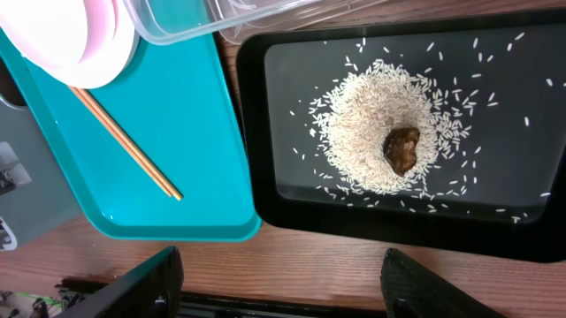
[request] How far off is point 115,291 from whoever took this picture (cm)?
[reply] 6.4cm
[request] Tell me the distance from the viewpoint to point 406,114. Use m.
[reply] 0.254m
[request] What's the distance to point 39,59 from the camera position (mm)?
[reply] 301mm
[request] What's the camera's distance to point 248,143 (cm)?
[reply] 29.4cm
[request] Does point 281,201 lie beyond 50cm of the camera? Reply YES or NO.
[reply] NO
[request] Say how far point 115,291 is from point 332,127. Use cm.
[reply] 24.2cm
